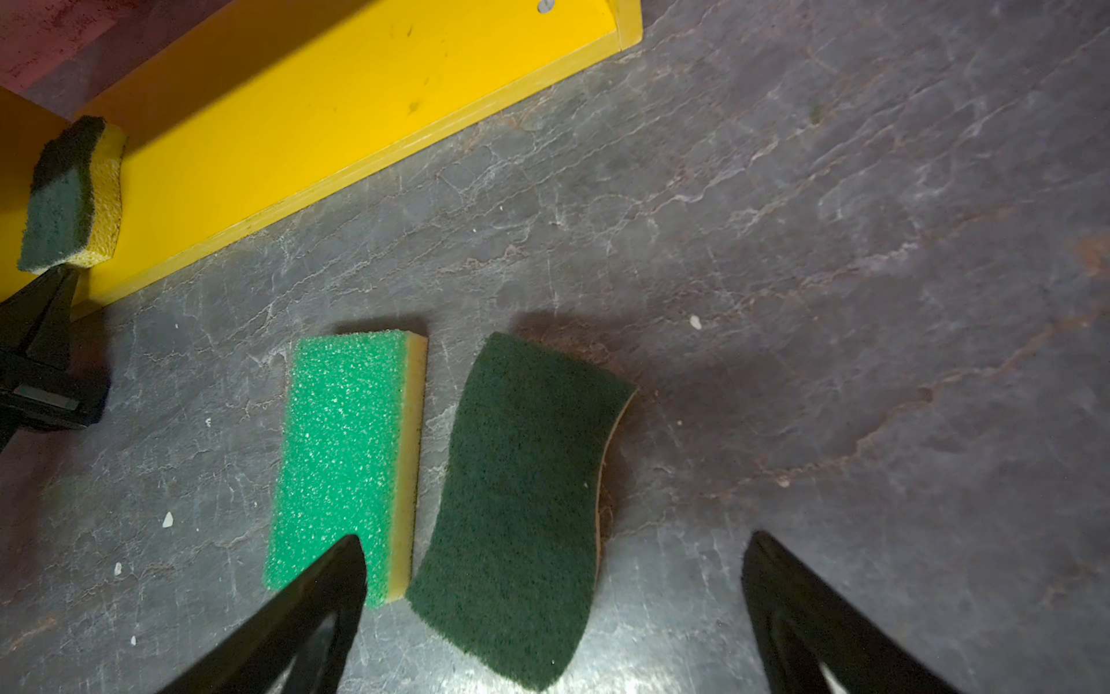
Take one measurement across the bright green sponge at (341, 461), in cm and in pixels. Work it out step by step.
Physical size ≈ 7.0 cm
Edges: (282, 454), (418, 472)
Size in the image = sqrt((418 - 282)^2 + (472 - 454)^2) = 137 px
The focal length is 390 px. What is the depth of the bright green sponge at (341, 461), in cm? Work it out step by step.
Distance from the camera = focal length * physical size / size in the image = 390 * 7.0 / 137 = 19.9 cm
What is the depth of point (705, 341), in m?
0.163
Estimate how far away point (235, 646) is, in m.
0.064
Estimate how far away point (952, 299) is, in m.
0.140
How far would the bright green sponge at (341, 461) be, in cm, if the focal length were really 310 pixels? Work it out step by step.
Distance from the camera = focal length * physical size / size in the image = 310 * 7.0 / 137 = 15.8 cm
